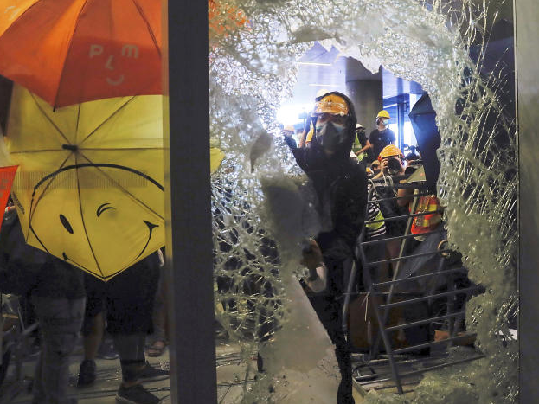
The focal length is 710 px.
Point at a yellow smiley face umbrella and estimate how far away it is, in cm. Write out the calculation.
Pixel: (89, 179)
Edge pixels: (20, 86), (124, 267)
Size in the image = sqrt((124 - 20)**2 + (267 - 86)**2) = 209 px
Physical size ~ 94.9 cm
Depth = focal length * physical size / size in the image = 710 * 94.9 / 209 = 322.4 cm
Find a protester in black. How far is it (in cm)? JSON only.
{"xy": [335, 221], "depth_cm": 370.5}
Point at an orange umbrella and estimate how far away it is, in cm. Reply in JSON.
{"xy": [82, 27], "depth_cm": 318.7}
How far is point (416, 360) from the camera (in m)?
4.016
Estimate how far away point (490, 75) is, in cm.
413.3
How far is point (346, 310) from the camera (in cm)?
377.7
